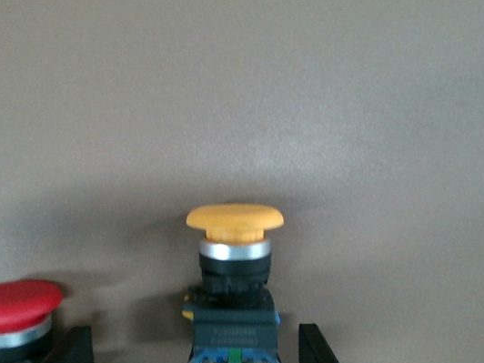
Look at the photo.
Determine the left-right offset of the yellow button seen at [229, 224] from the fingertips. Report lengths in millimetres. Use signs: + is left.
-15
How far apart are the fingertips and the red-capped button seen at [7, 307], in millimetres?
80
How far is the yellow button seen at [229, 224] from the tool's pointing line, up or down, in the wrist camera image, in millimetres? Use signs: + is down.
-54
